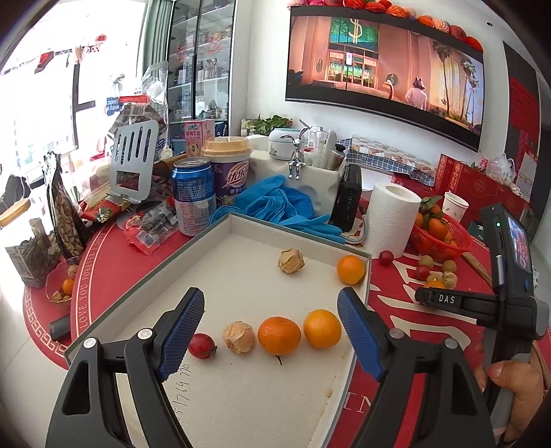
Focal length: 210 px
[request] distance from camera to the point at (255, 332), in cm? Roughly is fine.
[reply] 18 centimetres
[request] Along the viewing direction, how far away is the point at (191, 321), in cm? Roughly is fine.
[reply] 9 centimetres
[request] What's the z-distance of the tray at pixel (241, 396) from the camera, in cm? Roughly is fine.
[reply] 13 centimetres
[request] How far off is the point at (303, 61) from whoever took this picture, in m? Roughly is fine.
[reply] 1.36 metres
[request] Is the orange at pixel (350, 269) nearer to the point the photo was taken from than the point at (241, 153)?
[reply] Yes
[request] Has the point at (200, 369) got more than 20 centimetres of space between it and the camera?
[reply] No
